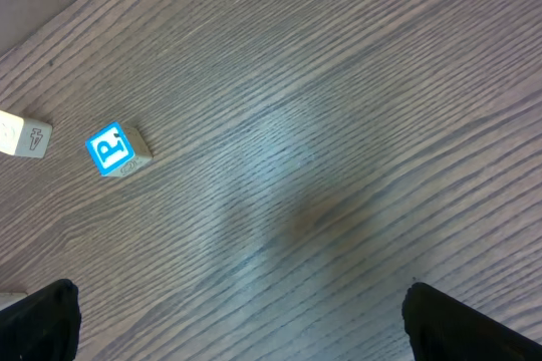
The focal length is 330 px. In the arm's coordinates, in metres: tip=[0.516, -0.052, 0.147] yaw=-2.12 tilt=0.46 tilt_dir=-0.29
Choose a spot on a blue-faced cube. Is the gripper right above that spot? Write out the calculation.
Blue-faced cube: at (116, 146)
Where the gripper would land: (275, 228)
Gap right in the picture ≈ -0.112 m
Gap up in the picture ≈ 0.059 m
Picture right, in the arm's axes = (cos(yaw), sin(yaw)) = (cos(-2.12), sin(-2.12)) = (-0.522, -0.853)
Picture up, in the arm's axes = (-sin(yaw), cos(yaw)) = (0.853, -0.522)
Move = gap right × picture right + gap up × picture up = -0.112 × (-0.522, -0.853) + 0.059 × (0.853, -0.522) = (0.109, 0.065) m
New position = tip + move = (0.516, -0.052) + (0.109, 0.065) = (0.625, 0.013) m
Distance to move = √(0.109² + 0.065²) = 0.127 m
Lined up (within 0.02 m)? 0.127 ≥ 0.02, so no
